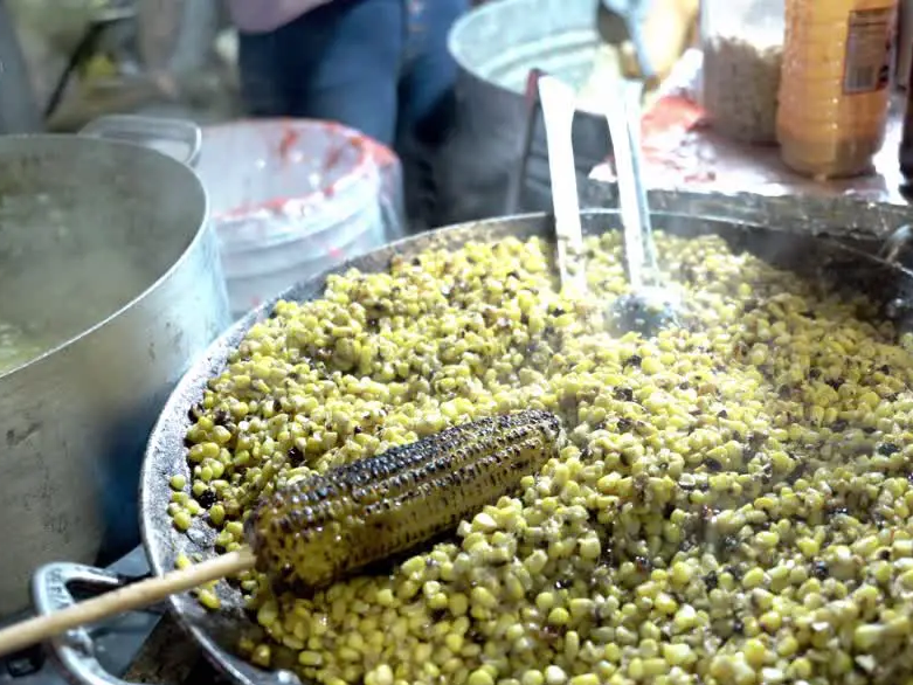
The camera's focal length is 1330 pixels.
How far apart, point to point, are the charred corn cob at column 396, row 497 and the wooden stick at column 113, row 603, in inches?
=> Around 6.3in.
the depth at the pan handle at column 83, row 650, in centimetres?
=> Around 66.5cm.
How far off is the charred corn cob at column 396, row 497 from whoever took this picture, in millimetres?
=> Around 728mm.
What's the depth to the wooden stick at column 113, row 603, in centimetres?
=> Around 63.9cm.
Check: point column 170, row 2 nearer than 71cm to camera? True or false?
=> False.
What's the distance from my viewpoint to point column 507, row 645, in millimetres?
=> Around 709mm.
